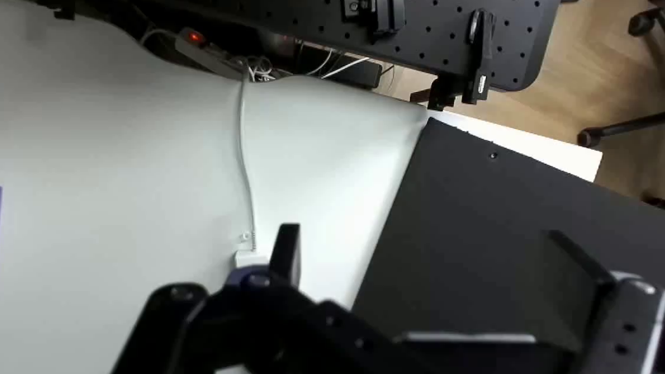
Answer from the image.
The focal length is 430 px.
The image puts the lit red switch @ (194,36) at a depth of 56.5 centimetres.
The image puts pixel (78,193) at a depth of 60.0 centimetres.
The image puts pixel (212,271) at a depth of 63.9 centimetres.
